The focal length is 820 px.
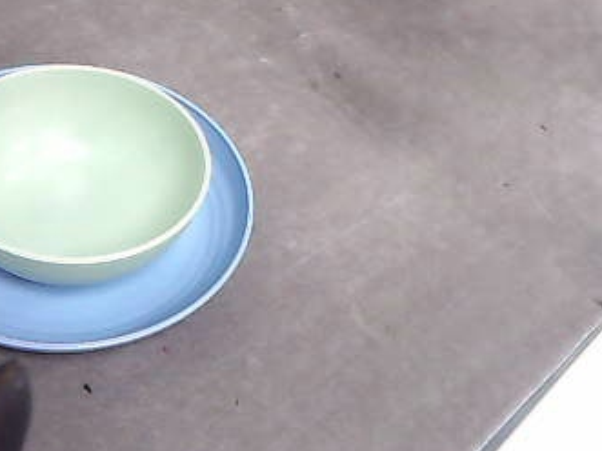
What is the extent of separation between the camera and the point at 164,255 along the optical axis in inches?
18.63

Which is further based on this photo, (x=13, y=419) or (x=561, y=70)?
(x=561, y=70)

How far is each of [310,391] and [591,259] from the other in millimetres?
230

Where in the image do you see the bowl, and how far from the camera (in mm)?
[71,170], 501 mm

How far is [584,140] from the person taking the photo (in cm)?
63.0

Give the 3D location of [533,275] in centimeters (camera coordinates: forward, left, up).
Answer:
(53.1, -15.1, -3.2)

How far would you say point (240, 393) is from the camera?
0.436 meters

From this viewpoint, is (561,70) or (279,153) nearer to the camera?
(279,153)

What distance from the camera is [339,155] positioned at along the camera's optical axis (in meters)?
0.559

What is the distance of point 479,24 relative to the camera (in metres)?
0.697

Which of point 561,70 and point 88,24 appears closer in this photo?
point 88,24

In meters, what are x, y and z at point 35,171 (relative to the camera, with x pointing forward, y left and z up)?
(0.484, 0.153, 0.031)

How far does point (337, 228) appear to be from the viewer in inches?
20.43

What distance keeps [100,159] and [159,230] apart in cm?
7.0

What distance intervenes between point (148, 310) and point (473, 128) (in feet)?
0.948

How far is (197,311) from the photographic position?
46.2 cm

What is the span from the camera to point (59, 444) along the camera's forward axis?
15.77 inches

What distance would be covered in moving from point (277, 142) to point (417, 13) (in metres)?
0.215
